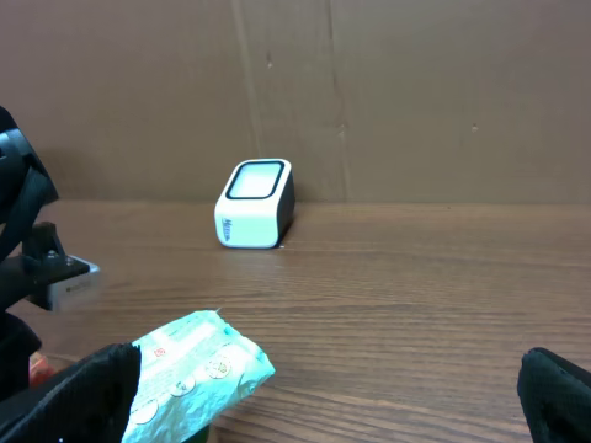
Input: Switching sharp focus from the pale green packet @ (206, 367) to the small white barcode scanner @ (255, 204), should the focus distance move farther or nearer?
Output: farther
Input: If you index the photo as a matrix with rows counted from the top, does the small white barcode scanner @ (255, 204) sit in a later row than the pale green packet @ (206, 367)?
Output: no
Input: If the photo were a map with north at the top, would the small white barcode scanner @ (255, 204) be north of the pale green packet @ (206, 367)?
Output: yes
